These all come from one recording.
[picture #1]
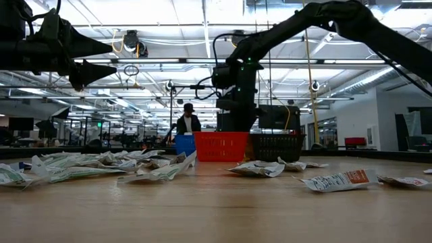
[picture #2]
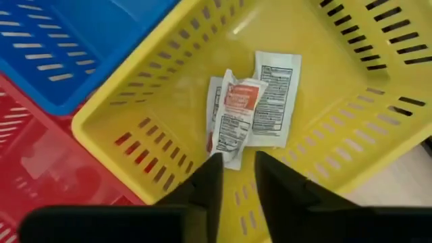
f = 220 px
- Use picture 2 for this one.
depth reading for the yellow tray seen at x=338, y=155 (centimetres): 11.8
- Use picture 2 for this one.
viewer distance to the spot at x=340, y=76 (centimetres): 14.0
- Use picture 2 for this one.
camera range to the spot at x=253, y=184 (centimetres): 15.0
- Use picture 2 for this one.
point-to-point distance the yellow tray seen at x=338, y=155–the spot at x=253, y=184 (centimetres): 5.8
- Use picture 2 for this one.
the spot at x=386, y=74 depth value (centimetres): 12.4
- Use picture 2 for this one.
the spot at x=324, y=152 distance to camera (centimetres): 12.7
